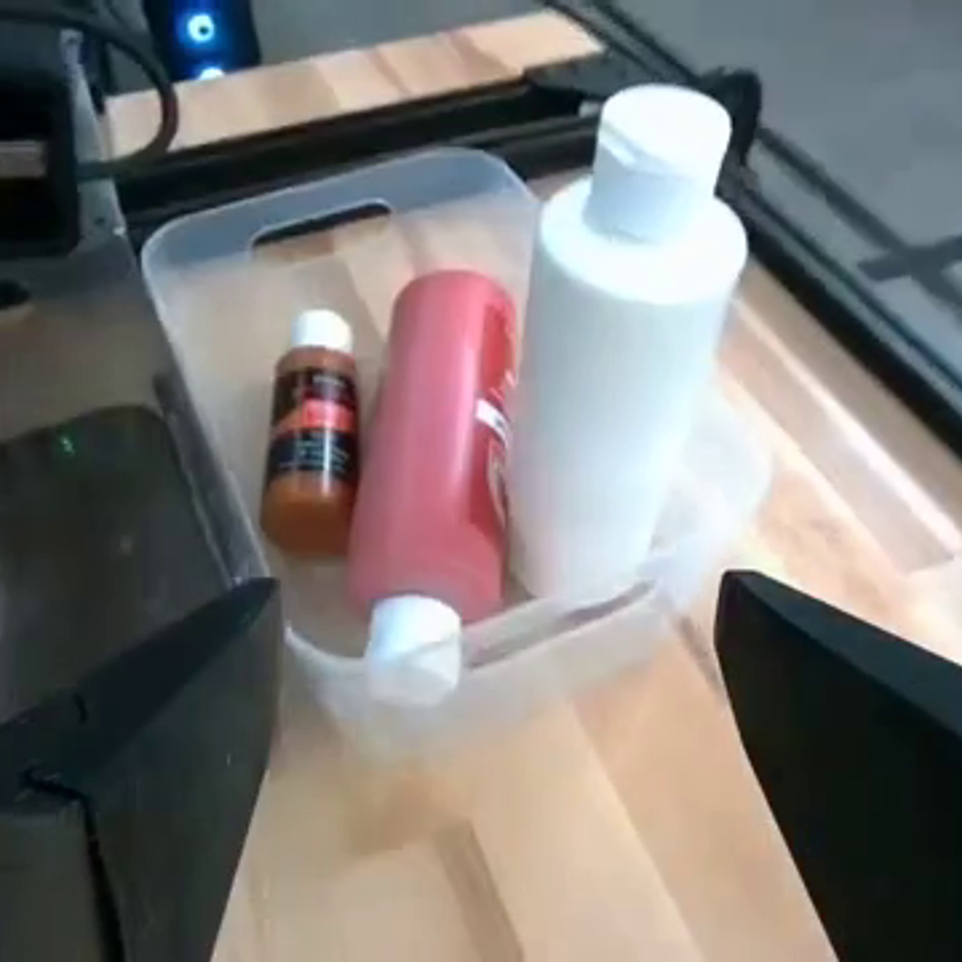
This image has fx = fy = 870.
If you edit the photo so the white cap @ (664, 134) and the red bottle @ (426, 557) trade places, would the white cap @ (664, 134) then be on the right or left of the red bottle @ (426, 557)?

left

In the picture, if the white cap @ (664, 134) slid a little to the right, would the sideways gap between the white cap @ (664, 134) and the red bottle @ (426, 557) widen?

yes

Treated as a south-up map, would the white bottle @ (639, 239) lie to the south of the red bottle @ (426, 557)?

yes

